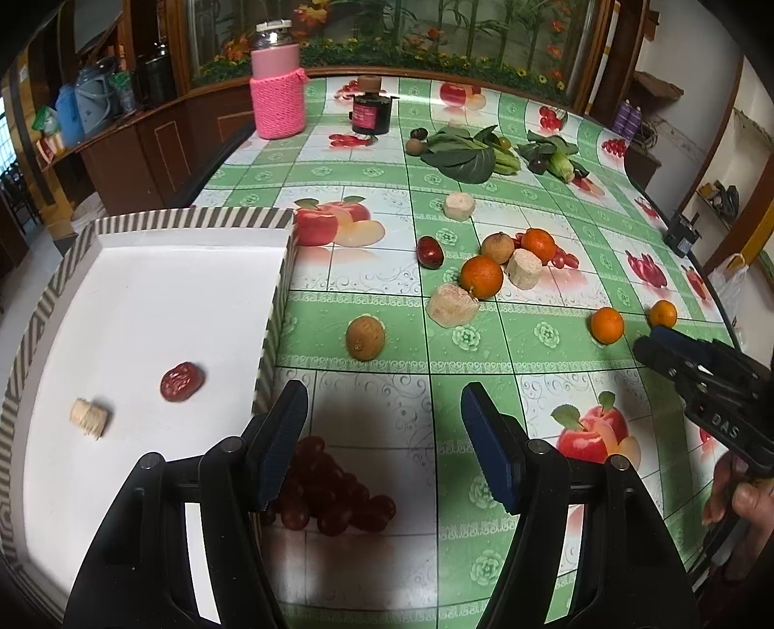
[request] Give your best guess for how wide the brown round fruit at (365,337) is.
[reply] The brown round fruit at (365,337): about 2.4 centimeters.
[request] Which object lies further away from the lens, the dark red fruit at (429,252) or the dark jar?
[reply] I'd go with the dark jar.
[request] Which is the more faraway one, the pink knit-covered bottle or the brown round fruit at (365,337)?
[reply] The pink knit-covered bottle, by depth.
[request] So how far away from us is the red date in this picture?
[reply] 14.1 centimeters from the camera.
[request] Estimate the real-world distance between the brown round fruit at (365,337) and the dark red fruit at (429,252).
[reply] roughly 9.1 centimeters
